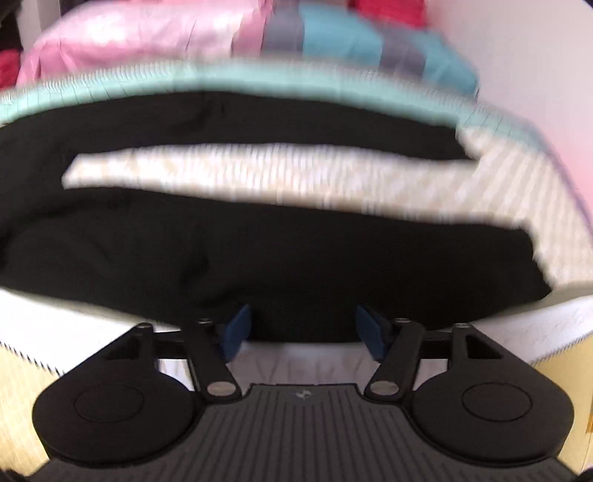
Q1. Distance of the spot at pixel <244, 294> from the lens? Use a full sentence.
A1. Seen from the camera, the spot at pixel <244, 294> lies at a depth of 17.2 cm.

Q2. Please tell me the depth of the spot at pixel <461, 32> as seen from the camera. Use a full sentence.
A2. The spot at pixel <461, 32> sits 72.0 cm from the camera.

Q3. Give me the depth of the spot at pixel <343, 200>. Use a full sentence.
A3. The range from the camera to the spot at pixel <343, 200> is 21.7 cm.

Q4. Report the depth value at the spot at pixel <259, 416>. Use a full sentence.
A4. The distance between the lens and the spot at pixel <259, 416> is 4.8 cm.

